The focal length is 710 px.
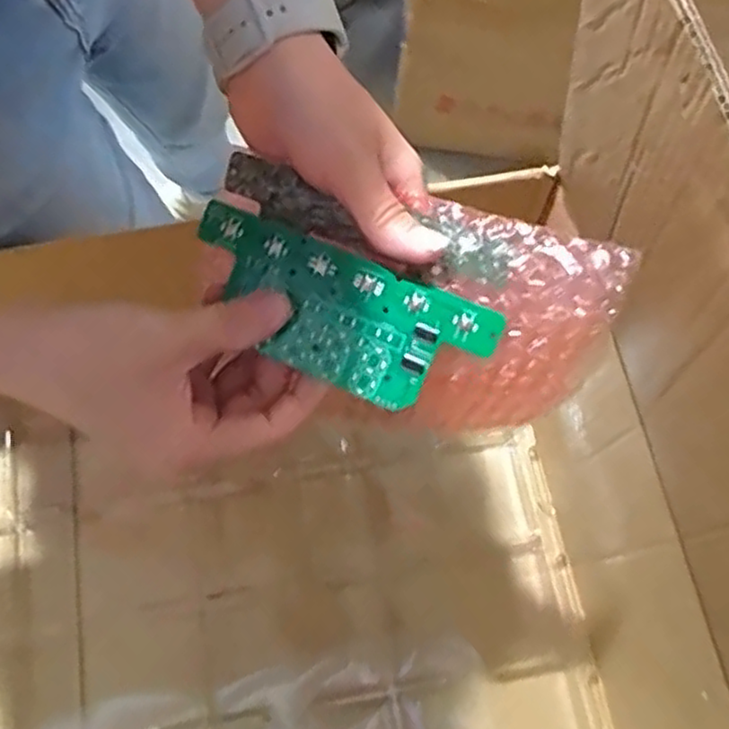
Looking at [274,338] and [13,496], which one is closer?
[274,338]

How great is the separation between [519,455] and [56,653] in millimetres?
453

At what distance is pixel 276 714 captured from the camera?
31.02 inches

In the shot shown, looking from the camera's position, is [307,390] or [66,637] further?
[66,637]

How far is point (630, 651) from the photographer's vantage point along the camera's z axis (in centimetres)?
54.0

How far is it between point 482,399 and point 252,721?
60.1cm

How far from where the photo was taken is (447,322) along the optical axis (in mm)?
290

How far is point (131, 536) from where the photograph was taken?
646 mm

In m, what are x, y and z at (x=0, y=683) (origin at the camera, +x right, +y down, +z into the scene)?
(-0.316, 0.277, 0.611)

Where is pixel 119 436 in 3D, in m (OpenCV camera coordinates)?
(-0.097, 0.029, 0.280)

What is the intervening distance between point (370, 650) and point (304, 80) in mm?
641

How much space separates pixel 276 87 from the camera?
286 mm

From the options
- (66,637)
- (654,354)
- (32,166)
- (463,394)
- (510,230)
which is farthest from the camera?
(66,637)

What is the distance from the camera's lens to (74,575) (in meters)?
0.635

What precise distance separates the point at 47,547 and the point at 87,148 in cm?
36.0

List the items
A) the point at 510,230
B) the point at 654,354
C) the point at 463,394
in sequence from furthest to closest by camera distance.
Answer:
the point at 654,354
the point at 463,394
the point at 510,230

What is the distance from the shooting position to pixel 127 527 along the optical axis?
2.122 feet

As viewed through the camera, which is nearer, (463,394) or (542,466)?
(463,394)

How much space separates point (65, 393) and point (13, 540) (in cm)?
44.5

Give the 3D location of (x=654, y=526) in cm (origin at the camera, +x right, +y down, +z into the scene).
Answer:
(18.9, 10.6, 45.9)

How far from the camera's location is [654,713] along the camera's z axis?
512mm

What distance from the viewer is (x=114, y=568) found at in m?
0.637

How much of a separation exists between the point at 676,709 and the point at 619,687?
0.101 meters
